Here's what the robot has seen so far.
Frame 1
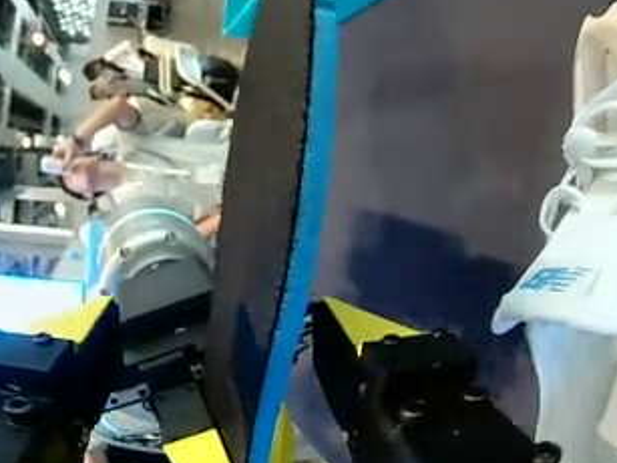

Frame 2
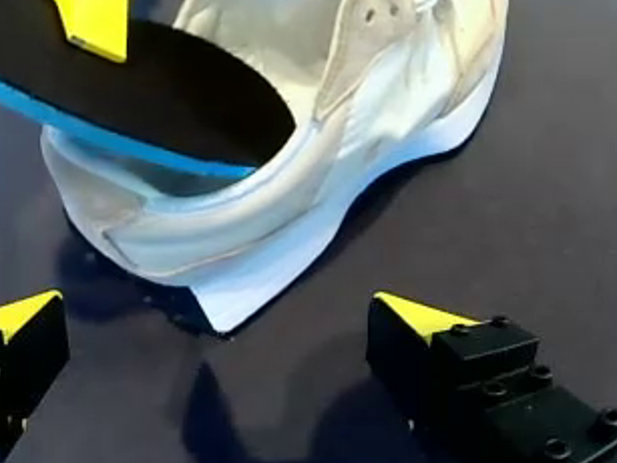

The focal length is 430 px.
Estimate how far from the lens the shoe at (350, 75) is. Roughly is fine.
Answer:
The shoe at (350, 75) sits about 0.13 m away.
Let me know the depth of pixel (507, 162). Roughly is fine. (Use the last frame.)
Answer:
0.22 m from the camera.
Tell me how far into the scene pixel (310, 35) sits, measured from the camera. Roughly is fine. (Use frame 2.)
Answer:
About 0.18 m.
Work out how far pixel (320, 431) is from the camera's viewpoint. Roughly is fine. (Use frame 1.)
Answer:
It's roughly 0.60 m from the lens.
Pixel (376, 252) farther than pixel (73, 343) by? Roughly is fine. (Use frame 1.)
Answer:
Pixel (376, 252) sits 0.43 m further back.
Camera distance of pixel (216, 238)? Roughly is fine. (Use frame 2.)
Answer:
Maybe 0.14 m.
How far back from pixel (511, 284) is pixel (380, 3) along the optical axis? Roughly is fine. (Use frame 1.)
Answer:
About 0.14 m.
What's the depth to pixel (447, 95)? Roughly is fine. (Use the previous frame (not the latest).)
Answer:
I'd say 0.39 m.
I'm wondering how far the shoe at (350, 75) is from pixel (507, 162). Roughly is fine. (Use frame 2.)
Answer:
Roughly 0.13 m.
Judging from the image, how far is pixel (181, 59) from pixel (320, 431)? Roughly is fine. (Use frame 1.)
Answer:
Somewhere around 2.23 m.
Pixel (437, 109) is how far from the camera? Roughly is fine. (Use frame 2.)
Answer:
Pixel (437, 109) sits about 0.19 m away.
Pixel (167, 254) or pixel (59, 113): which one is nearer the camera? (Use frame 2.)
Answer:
The nearer one is pixel (59, 113).
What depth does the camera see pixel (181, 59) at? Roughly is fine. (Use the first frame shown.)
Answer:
2.24 m.
